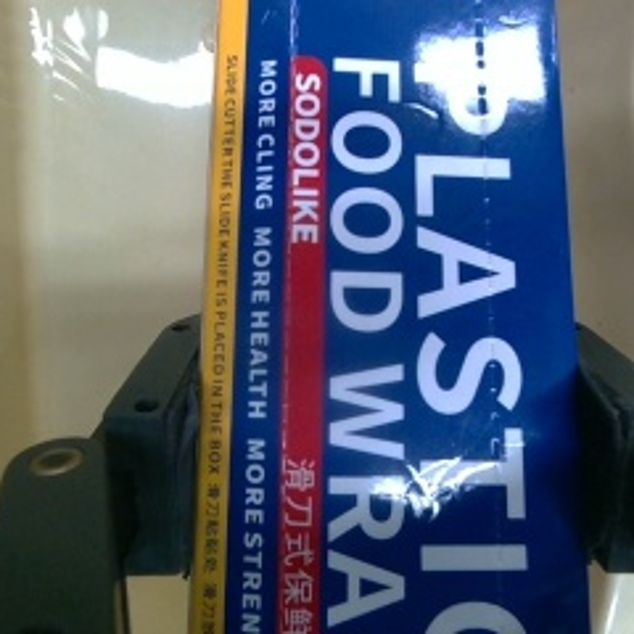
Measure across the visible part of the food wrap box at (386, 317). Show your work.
Physical size ~ 4.8 cm
Edge pixels: (236, 317), (571, 317)
Size in the image = 571 - 236 = 335 px
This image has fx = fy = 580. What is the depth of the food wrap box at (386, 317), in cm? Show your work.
Distance from the camera = focal length * physical size / size in the image = 580 * 4.8 / 335 = 8.3 cm
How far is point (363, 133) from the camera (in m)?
0.084
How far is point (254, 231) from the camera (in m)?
0.082
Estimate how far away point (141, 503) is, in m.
0.073
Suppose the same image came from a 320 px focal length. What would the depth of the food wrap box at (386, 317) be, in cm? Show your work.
Distance from the camera = focal length * physical size / size in the image = 320 * 4.8 / 335 = 4.6 cm
